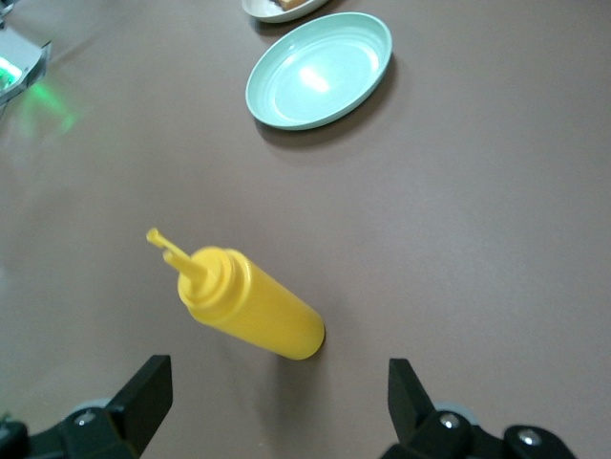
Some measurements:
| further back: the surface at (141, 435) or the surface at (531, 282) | The surface at (531, 282). |
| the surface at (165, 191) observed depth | 510 millimetres. |
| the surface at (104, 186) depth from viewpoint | 576 millimetres. |
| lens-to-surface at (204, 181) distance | 488 millimetres. |
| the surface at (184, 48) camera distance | 687 millimetres. |
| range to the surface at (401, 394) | 127 millimetres. |
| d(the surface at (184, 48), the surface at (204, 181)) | 353 millimetres. |
